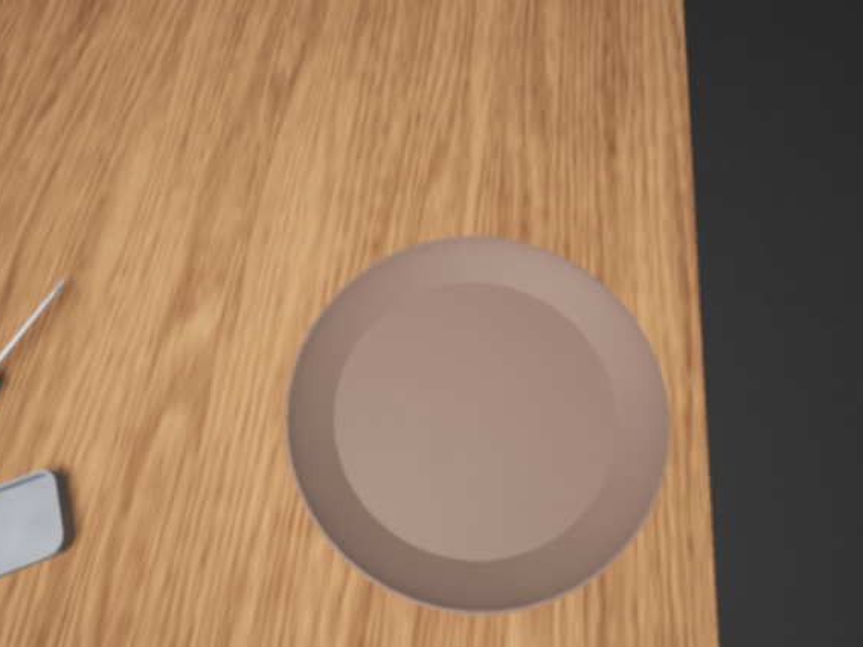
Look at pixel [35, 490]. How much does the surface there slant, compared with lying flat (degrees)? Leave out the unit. 1
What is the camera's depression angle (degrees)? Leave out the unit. 67
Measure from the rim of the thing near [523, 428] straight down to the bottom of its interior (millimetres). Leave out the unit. 18
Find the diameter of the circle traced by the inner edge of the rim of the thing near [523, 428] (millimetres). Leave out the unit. 236
